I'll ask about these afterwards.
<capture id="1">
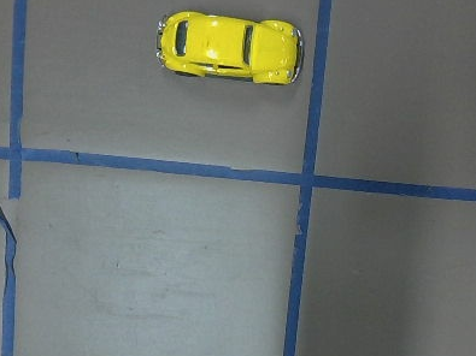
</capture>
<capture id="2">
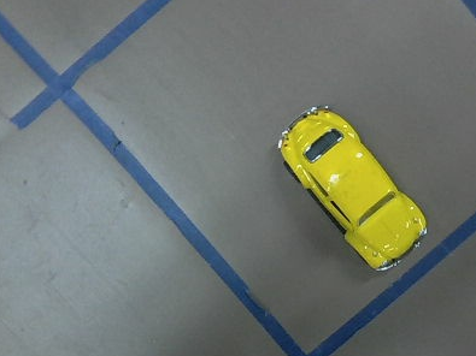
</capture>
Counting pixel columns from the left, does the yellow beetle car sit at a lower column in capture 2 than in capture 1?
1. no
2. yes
1
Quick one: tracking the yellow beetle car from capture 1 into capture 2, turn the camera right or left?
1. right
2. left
1
